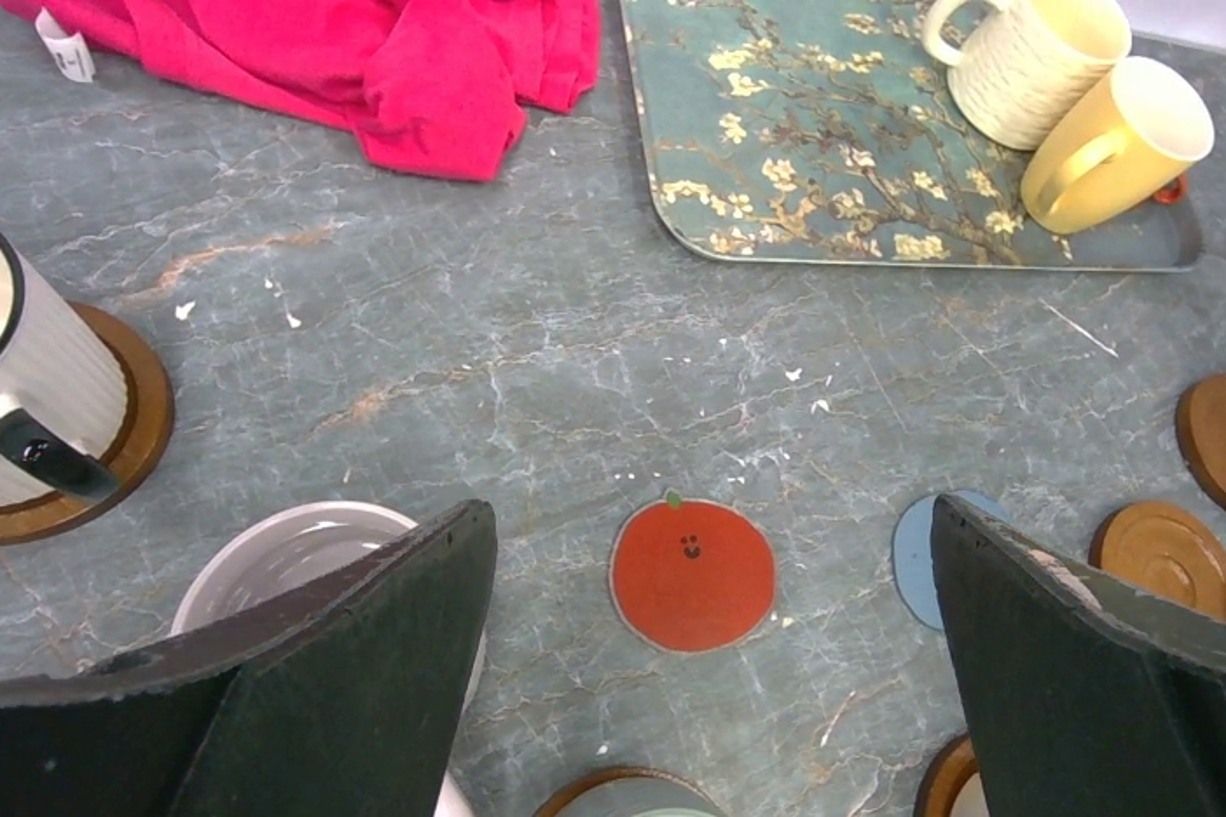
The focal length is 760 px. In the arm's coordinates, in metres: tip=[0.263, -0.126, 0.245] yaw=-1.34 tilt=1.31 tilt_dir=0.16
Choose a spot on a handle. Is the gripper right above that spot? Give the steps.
Handle: at (51, 461)
Going straight down, the gripper lands at: (570, 656)
Error right in the image ≈ -0.183 m
Error up in the image ≈ 0.045 m
Image right, in the arm's axes = (cos(yaw), sin(yaw)) = (cos(-1.34), sin(-1.34)) = (0.229, -0.973)
Image up, in the arm's axes = (-sin(yaw), cos(yaw)) = (0.973, 0.229)
Move = error right × image right + error up × image up = -0.183 × (0.229, -0.973) + 0.045 × (0.973, 0.229) = (0.002, 0.188) m
Target = tip + move = (0.263, -0.126) + (0.002, 0.188) = (0.265, 0.062) m
Length of the move = √(0.002² + 0.188²) = 0.188 m
Lined up (within 0.02 m)? 0.188 ≥ 0.02, so no
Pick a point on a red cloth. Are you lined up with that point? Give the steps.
Red cloth: at (406, 70)
Going straight down, the gripper lands at: (570, 656)
Error right in the image ≈ -0.113 m
Error up in the image ≈ 0.283 m
Image right, in the arm's axes = (cos(yaw), sin(yaw)) = (cos(-1.34), sin(-1.34)) = (0.229, -0.973)
Image up, in the arm's axes = (-sin(yaw), cos(yaw)) = (0.973, 0.229)
Move = error right × image right + error up × image up = -0.113 × (0.229, -0.973) + 0.283 × (0.973, 0.229) = (0.249, 0.175) m
Target = tip + move = (0.263, -0.126) + (0.249, 0.175) = (0.512, 0.049) m
Length of the move = √(0.249² + 0.175²) = 0.304 m
Lined up (within 0.02 m)? 0.304 ≥ 0.02, so no
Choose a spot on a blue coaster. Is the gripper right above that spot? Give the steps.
Blue coaster: at (910, 536)
Going straight down, the gripper lands at: (570, 656)
Error right in the image ≈ 0.186 m
Error up in the image ≈ 0.072 m
Image right, in the arm's axes = (cos(yaw), sin(yaw)) = (cos(-1.34), sin(-1.34)) = (0.229, -0.973)
Image up, in the arm's axes = (-sin(yaw), cos(yaw)) = (0.973, 0.229)
Move = error right × image right + error up × image up = 0.186 × (0.229, -0.973) + 0.072 × (0.973, 0.229) = (0.113, -0.164) m
Target = tip + move = (0.263, -0.126) + (0.113, -0.164) = (0.376, -0.290) m
Length of the move = √(0.113² + (-0.164)²) = 0.199 m
Lined up (within 0.02 m)? 0.199 ≥ 0.02, so no
